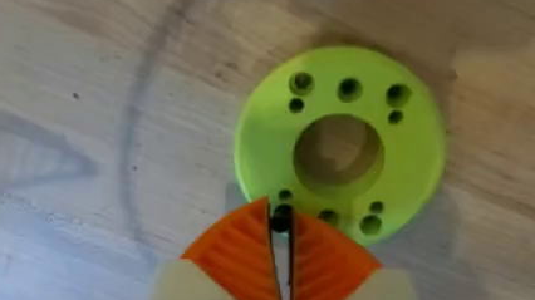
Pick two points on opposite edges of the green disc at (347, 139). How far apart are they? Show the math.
Actual size ~ 8.7 cm
Opposite edges: (248, 100), (440, 176)
Size in pixels = sqrt((440 - 248)**2 + (176 - 100)**2) = 206 px
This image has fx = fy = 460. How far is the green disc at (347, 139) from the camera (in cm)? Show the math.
Distance from the camera = focal length * actual size / size in pixels = 460 * 8.7 / 206 = 19.4 cm
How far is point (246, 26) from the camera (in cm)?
19.2
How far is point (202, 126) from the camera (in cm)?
21.0
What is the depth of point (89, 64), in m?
0.202
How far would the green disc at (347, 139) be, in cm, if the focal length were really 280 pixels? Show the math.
Distance from the camera = focal length * actual size / size in pixels = 280 * 8.7 / 206 = 11.8 cm
